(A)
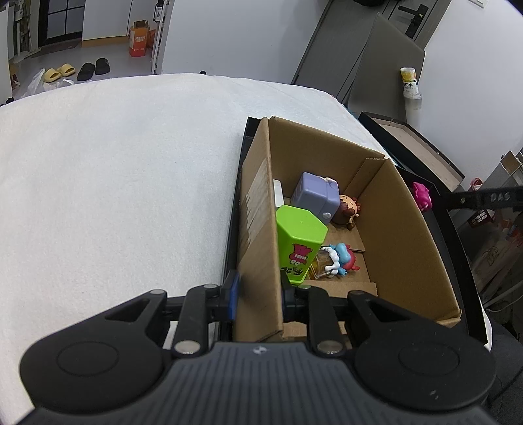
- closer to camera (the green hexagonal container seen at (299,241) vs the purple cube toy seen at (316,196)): green hexagonal container
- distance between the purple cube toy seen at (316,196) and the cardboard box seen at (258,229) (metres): 0.11
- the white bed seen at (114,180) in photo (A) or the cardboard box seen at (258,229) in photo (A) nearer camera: cardboard box
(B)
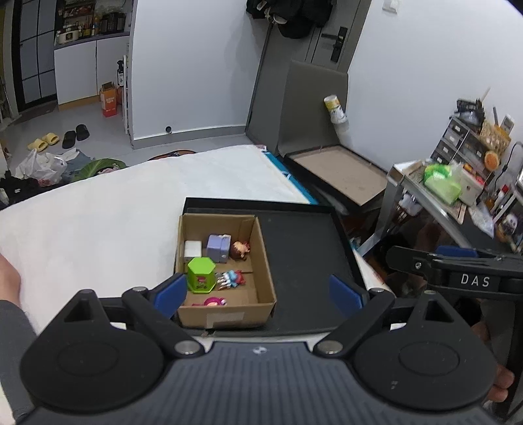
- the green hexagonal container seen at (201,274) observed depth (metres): 0.42
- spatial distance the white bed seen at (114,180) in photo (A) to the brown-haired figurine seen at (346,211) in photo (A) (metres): 0.27
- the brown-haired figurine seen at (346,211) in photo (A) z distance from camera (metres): 0.27
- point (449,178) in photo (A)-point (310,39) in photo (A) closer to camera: point (449,178) in photo (A)
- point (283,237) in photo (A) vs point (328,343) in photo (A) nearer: point (328,343) in photo (A)
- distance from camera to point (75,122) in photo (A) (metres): 0.28
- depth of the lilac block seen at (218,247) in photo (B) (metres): 0.48
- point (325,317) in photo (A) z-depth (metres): 0.07
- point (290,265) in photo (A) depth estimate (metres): 0.19
